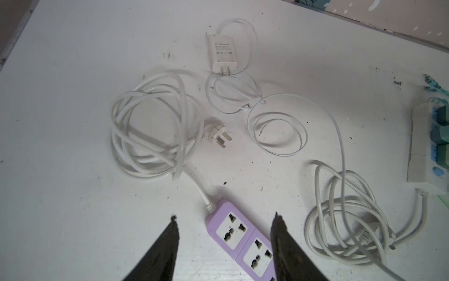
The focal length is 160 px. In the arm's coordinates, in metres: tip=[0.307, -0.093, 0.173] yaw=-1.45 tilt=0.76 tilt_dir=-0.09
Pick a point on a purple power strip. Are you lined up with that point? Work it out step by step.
Purple power strip: at (251, 253)
Where the gripper would land if it went straight down: (202, 201)
Gap right in the picture ≈ 0.067 m
Gap up in the picture ≈ -0.063 m
Picture right, in the arm's axes = (cos(yaw), sin(yaw)) = (cos(-1.45), sin(-1.45)) = (0.121, -0.993)
Picture up, in the arm's axes = (-sin(yaw), cos(yaw)) = (0.993, 0.121)
Move = gap right · picture right + gap up · picture up = 0.067 · (0.121, -0.993) + (-0.063) · (0.993, 0.121) = (-0.054, -0.074) m
Goal = tip + move = (0.307, -0.093) + (-0.054, -0.074) = (0.253, -0.167) m
Distance to move = √((-0.054)² + (-0.074)²) = 0.092 m
Lined up (within 0.02 m)? 0.092 ≥ 0.02, so no
